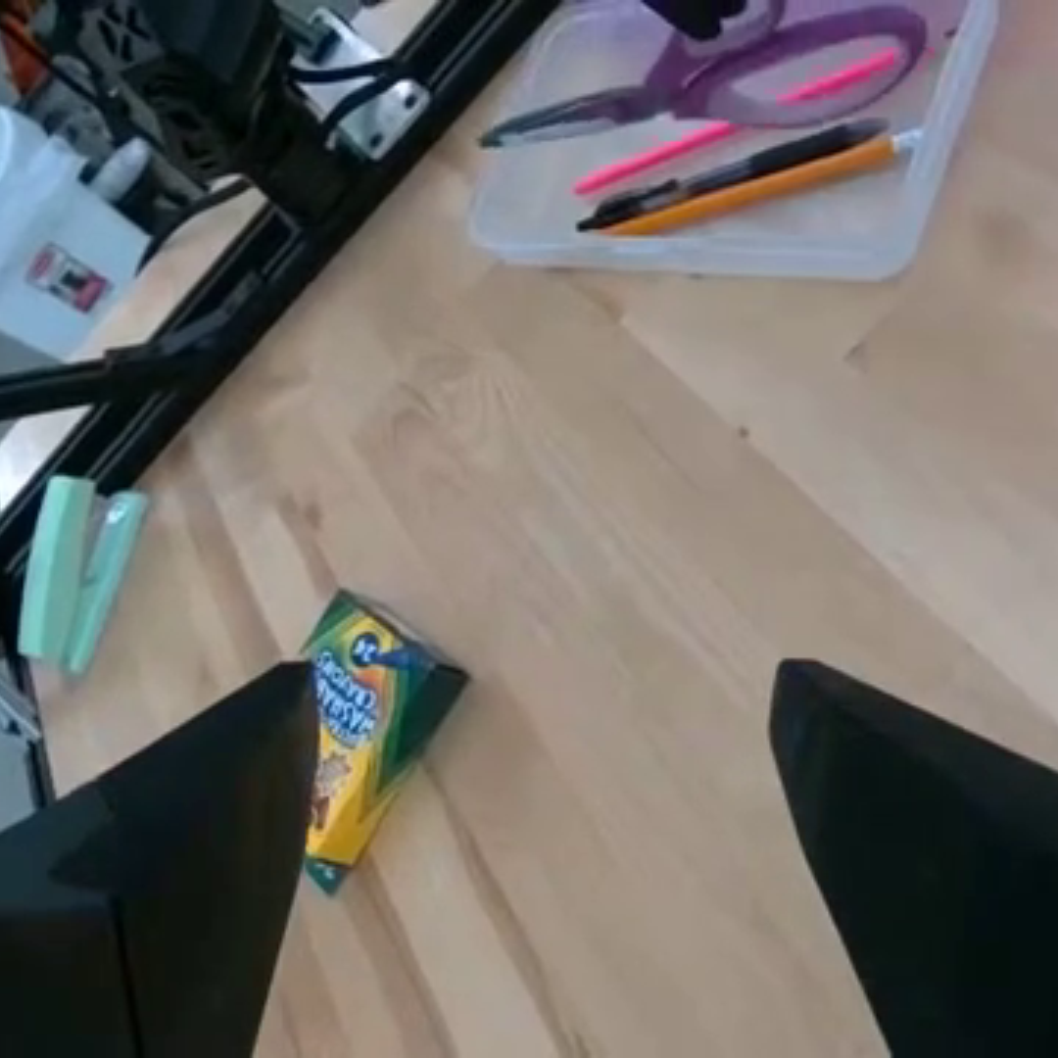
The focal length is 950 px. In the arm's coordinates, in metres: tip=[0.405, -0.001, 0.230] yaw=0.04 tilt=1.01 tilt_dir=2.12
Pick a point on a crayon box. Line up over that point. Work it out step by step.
Crayon box: at (360, 733)
Where the gripper would land: (981, 890)
Gap right in the picture ≈ -0.216 m
Gap up in the picture ≈ 0.076 m
Picture right, in the arm's axes = (cos(yaw), sin(yaw)) = (cos(0.04), sin(0.04)) = (0.999, 0.040)
Picture up, in the arm's axes = (-sin(yaw), cos(yaw)) = (-0.040, 0.999)
Move = gap right * picture right + gap up * picture up = -0.216 * (0.999, 0.040) + 0.076 * (-0.040, 0.999) = (-0.219, 0.067) m
New position = tip + move = (0.405, -0.001) + (-0.219, 0.067) = (0.186, 0.066) m
Distance to move = sqrt((-0.219)^2 + 0.067^2) = 0.229 m
Already lined up (within 0.02 m)? 0.229 >= 0.02, so no
